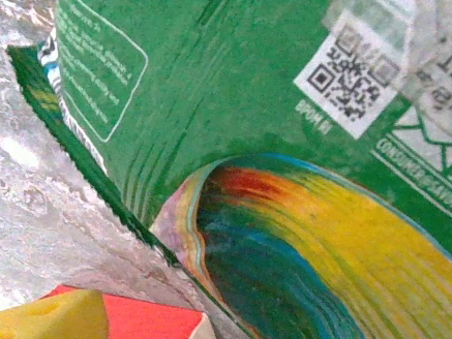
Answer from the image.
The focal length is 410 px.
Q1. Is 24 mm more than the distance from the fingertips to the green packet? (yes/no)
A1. No.

